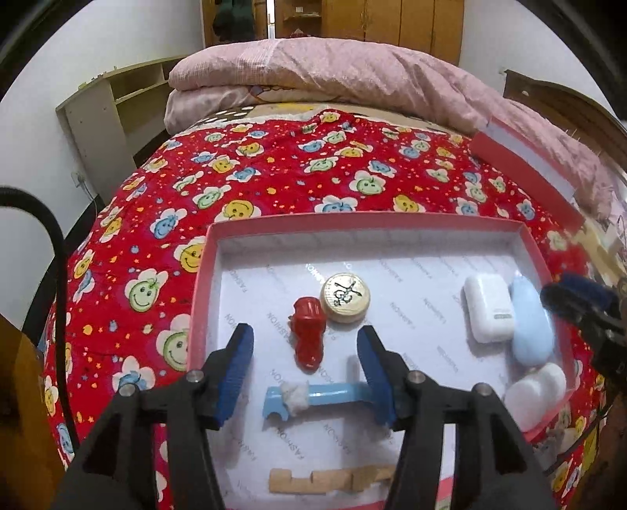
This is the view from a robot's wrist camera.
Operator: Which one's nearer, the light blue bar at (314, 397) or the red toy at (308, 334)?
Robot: light blue bar
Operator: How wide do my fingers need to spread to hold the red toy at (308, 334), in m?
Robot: 0.017
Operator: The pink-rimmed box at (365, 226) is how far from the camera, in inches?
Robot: 6.2
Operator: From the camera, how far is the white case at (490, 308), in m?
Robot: 0.127
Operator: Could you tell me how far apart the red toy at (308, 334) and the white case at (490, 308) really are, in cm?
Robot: 12.6
